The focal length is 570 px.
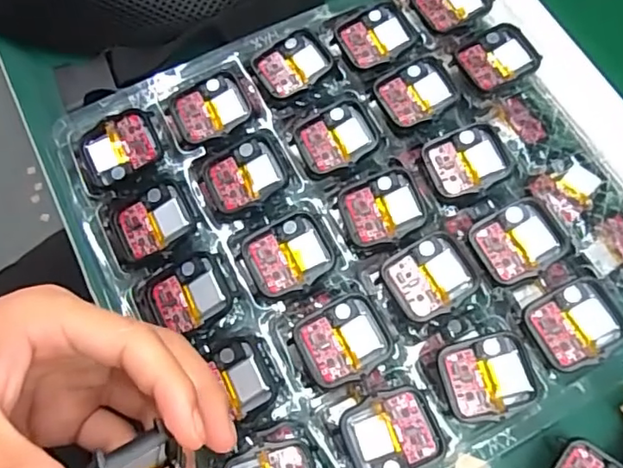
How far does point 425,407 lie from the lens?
0.268 metres

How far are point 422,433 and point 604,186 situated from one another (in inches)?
6.94

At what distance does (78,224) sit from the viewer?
0.323 metres

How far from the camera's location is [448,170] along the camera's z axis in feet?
1.049

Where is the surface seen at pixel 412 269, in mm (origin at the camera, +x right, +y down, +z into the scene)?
(52, 18, 294)

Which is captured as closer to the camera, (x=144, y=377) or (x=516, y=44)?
(x=144, y=377)

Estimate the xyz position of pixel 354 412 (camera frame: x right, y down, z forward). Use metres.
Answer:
(0.020, 0.084, 0.269)

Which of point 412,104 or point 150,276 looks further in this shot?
point 412,104

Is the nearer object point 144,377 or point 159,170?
point 144,377

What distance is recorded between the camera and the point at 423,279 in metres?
0.293

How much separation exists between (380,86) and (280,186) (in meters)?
0.088

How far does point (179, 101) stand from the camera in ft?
1.065

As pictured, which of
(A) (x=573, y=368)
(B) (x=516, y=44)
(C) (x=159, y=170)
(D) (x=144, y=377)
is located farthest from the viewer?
(B) (x=516, y=44)

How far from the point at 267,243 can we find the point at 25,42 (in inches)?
8.53

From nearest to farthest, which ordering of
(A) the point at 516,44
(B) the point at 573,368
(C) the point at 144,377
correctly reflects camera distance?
(C) the point at 144,377, (B) the point at 573,368, (A) the point at 516,44

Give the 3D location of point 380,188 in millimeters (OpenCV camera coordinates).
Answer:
(37, -25, 310)

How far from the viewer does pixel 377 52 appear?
0.342 m

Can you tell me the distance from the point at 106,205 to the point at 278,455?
15.9 cm

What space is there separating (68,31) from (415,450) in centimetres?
31.7

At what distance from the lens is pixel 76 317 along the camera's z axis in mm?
210

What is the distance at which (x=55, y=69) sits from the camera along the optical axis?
362 mm

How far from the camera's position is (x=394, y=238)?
11.85 inches

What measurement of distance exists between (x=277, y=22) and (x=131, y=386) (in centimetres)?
22.7
